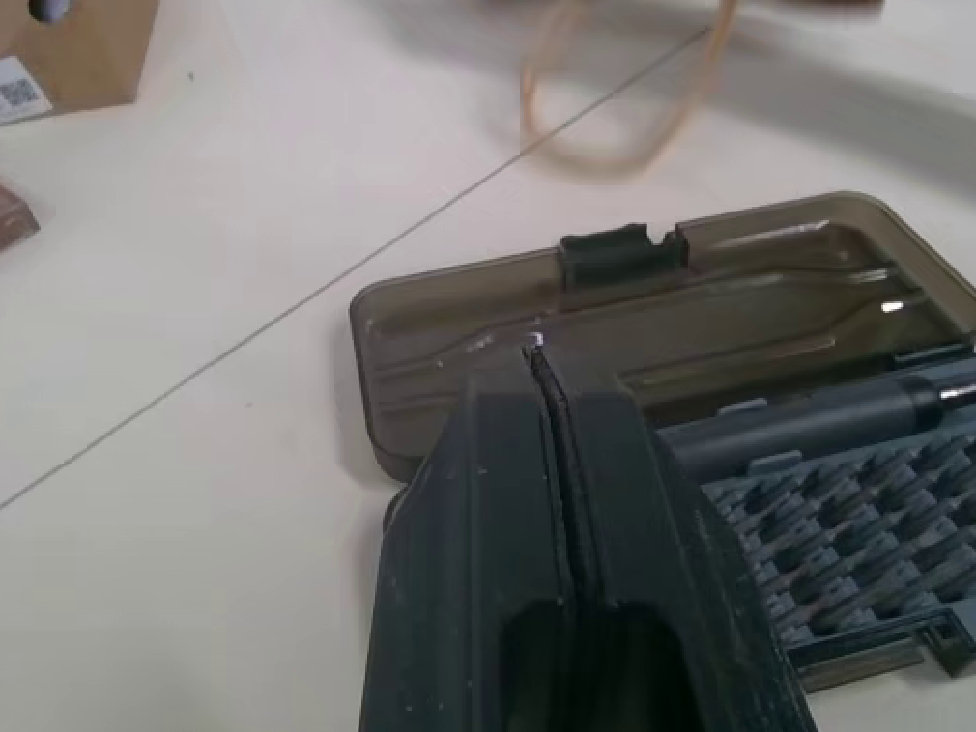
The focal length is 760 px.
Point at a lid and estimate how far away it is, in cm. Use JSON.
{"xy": [671, 309], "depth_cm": 26.2}
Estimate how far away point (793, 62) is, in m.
0.387
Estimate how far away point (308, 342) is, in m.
0.272
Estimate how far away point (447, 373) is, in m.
0.250
